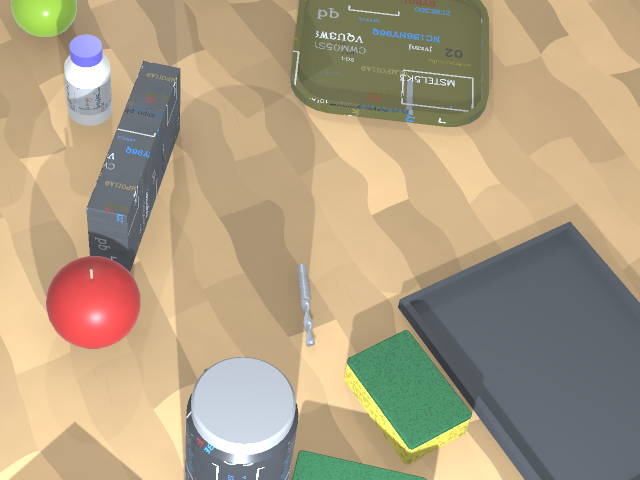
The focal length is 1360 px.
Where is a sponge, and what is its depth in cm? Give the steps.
Location: (407, 396)
Opposite edges: (371, 346), (442, 444)
Apparent span = √((442 − 371)² + (444 − 346)²) = 121 px
Physical span ≈ 10.2 cm
Distance = focal length × physical span / apparent span = 1360 × 10.2 / 121 = 114.6 cm
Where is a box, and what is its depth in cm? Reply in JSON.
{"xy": [135, 165], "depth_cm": 118.0}
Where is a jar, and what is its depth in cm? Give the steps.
Location: (241, 423)
Opposite edges: (186, 418), (297, 418)
Apparent span = 297 − 186 = 111 px
Physical span ≈ 8.1 cm
Distance = focal length × physical span / apparent span = 1360 × 8.1 / 111 = 99.2 cm
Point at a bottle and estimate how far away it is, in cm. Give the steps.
Location: (88, 81)
Opposite edges: (65, 82), (110, 78)
Apparent span = √((110 − 65)² + (82 − 78)²) = 45 px
Physical span ≈ 4.2 cm
Distance = focal length × physical span / apparent span = 1360 × 4.2 / 45 = 126.9 cm
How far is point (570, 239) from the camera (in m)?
1.281
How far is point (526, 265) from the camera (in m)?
1.258
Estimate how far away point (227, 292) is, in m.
1.213
